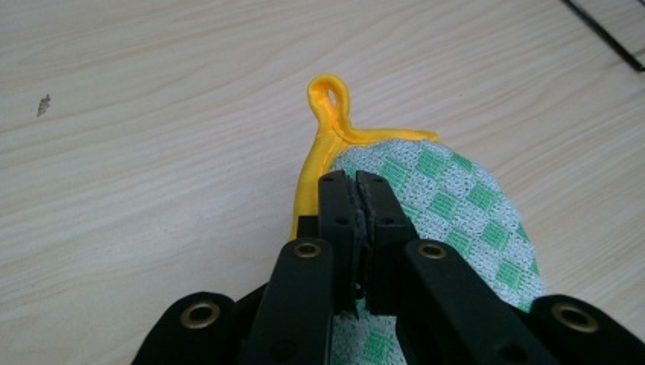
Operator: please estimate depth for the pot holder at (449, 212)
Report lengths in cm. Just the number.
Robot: 13.4
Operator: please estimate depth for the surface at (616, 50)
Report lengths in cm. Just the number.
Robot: 26.6
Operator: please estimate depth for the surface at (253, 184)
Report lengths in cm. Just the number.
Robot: 19.3
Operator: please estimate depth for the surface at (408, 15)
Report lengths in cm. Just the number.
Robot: 26.1
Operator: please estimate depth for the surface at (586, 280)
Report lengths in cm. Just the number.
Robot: 18.8
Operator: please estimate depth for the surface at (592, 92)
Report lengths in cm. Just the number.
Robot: 24.6
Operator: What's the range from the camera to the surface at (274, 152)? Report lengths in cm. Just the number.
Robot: 20.2
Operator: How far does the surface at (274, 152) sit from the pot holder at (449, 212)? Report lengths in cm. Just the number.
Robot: 11.0
